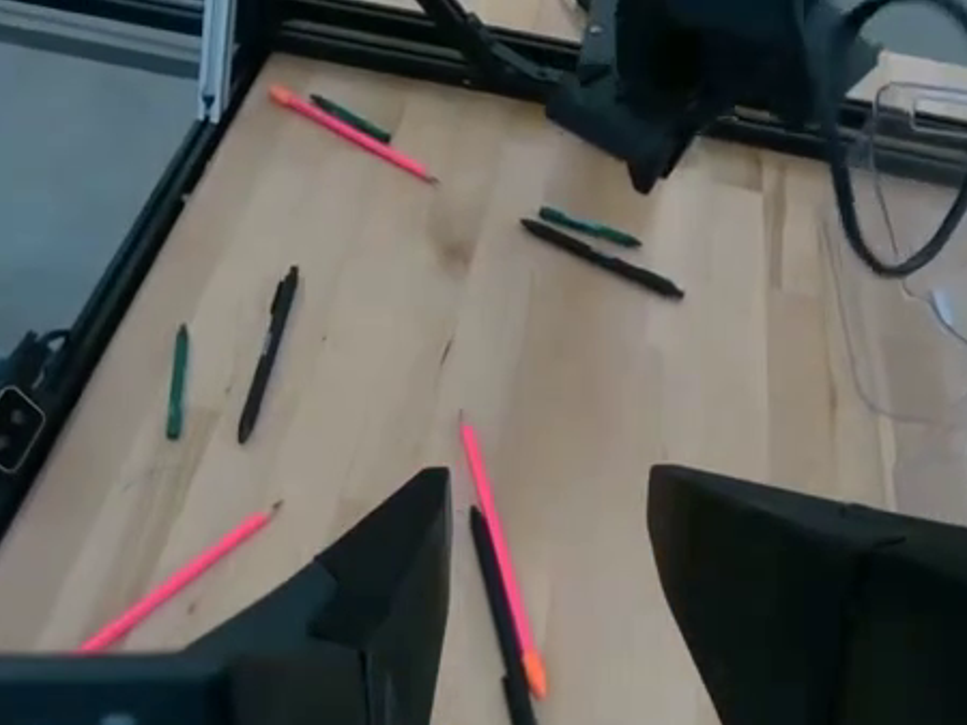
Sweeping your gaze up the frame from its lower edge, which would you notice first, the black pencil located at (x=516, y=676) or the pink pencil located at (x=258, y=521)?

The black pencil.

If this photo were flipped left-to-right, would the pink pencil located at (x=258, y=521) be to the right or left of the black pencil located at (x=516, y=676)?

Right.

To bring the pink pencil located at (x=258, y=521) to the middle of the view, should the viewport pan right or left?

Left.

